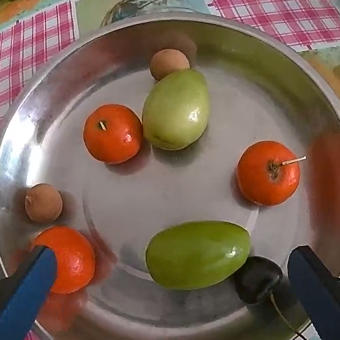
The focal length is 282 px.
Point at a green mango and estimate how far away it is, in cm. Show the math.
Position in the image: (197, 254)
Endpoints: (145, 257), (248, 253)
Size in the image = √((248 − 145)² + (257 − 253)²) = 103 px
Actual size ≈ 5.5 cm
Distance = focal length × actual size / size in the image = 282 × 5.5 / 103 = 15.1 cm
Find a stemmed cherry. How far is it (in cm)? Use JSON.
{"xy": [257, 284], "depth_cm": 13.9}
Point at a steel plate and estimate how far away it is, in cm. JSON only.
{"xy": [309, 102], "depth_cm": 16.1}
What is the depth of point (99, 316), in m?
0.156
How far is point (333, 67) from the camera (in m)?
0.191
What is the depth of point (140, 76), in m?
0.198
